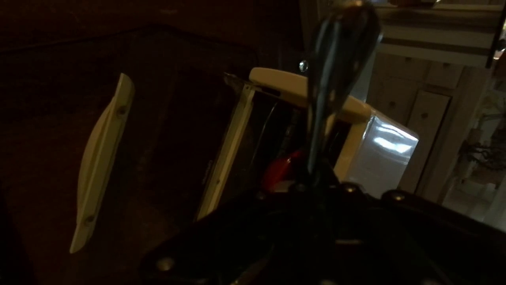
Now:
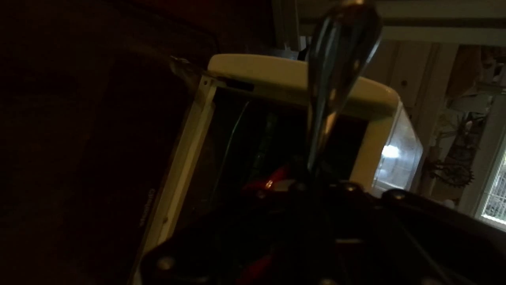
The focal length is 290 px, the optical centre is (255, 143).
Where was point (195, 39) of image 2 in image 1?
[241, 55]
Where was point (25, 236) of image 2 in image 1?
[139, 184]
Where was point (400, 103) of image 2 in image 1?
[373, 113]
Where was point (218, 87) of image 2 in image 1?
[256, 91]
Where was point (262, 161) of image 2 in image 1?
[288, 143]
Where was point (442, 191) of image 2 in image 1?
[481, 174]
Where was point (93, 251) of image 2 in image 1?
[173, 197]
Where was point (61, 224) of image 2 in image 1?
[157, 179]
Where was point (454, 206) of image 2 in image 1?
[493, 191]
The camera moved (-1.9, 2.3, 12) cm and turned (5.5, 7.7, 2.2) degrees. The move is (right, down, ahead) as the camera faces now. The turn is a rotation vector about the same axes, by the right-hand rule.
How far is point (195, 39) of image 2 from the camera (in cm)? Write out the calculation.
In image 1: (241, 55)
Lens distortion: small
Without the rotation = (241, 55) rotated by (-5.5, -7.7, -2.2) degrees = (199, 85)
Parallax in y = 85 - 39 = 46 px
Pixels from centre = 85 - 143 = -58 px
Depth = (focal length · move down - pixels from centre · move ahead) / parallax = (290 · 2.3 - (-58) · 12) / 46 = (667 - (-696)) / 46 = 1363 / 46 = 29.6 cm
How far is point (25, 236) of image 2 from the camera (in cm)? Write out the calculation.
In image 1: (139, 184)
Lens distortion: small
Without the rotation = (139, 184) rotated by (-5.5, -7.7, -2.2) degrees = (90, 222)
Parallax in x = 90 - 25 = 65 px
Pixels from centre = 90 - 255 = -165 px
Depth = (focal length · move right - pixels from centre · move ahead) / parallax = (290 · (-1.9) - (-165) · 12) / 65 = (-551 - (-1980)) / 65 = 1429 / 65 = 22.0 cm
